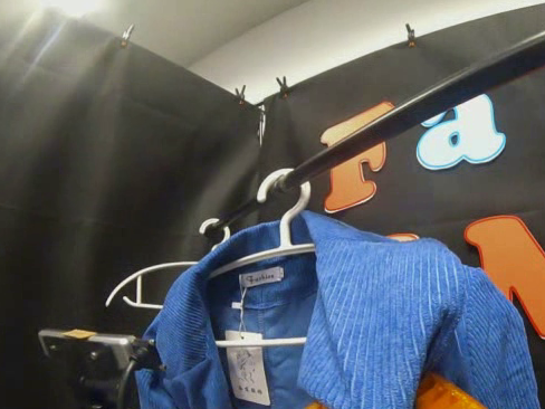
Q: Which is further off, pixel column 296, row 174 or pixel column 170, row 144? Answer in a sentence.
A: Pixel column 170, row 144 sits farther back.
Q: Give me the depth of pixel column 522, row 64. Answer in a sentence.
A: The depth is 13 centimeters.
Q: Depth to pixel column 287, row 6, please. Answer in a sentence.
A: Pixel column 287, row 6 sits about 203 centimeters away.
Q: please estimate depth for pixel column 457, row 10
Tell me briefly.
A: 100 centimeters.
